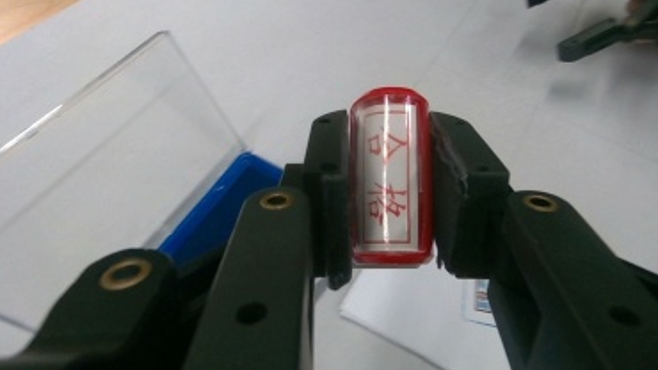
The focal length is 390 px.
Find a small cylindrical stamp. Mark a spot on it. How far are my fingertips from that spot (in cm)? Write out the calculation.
Where the fingertips would meet: at (378, 164), depth ≈ 10.8 cm
Small cylindrical stamp: at (390, 148), depth ≈ 10.3 cm
Forward = object depth − fingertip depth = 10.3 − 10.8 = -0.5 cm
Right of the fingertips ≈ 0.3 cm
Down from the fingertips ≈ -0.4 cm
Straight-line distance = √(forward² + right² + down²) = √((-0.5)² + 0.3² + (-0.4)²) = 0.7 cm
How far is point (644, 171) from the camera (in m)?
0.280
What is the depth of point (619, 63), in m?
0.345
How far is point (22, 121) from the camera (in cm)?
26.7
